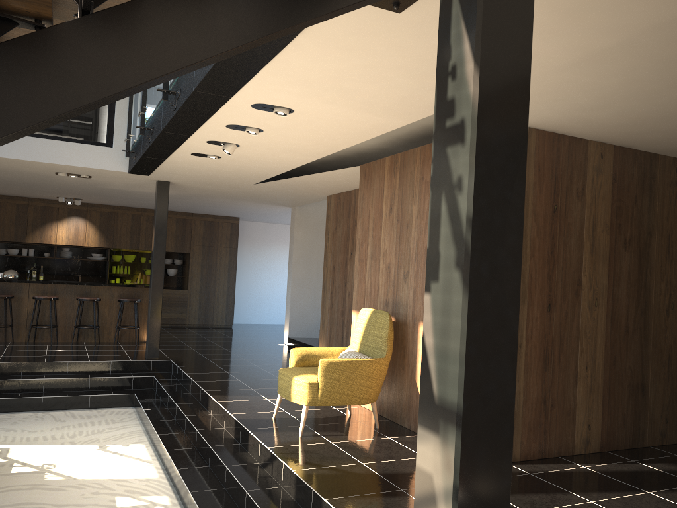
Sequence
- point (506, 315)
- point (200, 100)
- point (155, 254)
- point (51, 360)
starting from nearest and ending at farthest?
point (506, 315) → point (200, 100) → point (51, 360) → point (155, 254)

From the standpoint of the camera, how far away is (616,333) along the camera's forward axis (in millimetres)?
5179

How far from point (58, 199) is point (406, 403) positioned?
32.5ft

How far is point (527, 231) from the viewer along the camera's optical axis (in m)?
4.73

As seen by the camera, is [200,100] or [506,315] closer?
[506,315]

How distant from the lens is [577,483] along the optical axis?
14.0 ft

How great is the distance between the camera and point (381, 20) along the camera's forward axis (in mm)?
2925

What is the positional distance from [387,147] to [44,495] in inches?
201

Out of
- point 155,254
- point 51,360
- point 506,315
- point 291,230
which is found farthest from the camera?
point 291,230

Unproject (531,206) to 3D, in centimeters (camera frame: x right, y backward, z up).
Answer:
(157, -475, 45)

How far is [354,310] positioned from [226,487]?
8.47 feet

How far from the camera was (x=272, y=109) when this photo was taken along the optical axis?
4.63m

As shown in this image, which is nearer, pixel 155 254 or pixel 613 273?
pixel 613 273

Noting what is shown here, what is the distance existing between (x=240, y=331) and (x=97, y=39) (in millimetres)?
11771

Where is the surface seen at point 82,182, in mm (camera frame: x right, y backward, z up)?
(-4157, -9537, 1298)

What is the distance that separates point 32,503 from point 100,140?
78.9 feet

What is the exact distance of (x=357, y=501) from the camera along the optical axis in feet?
12.1

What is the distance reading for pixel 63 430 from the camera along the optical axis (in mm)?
6739

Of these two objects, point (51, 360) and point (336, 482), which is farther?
point (51, 360)

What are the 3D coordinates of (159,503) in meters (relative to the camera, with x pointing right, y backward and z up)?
(-1.48, -4.85, -1.99)

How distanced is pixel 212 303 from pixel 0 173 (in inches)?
236

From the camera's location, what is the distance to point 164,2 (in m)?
2.02

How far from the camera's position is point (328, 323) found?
9.24m
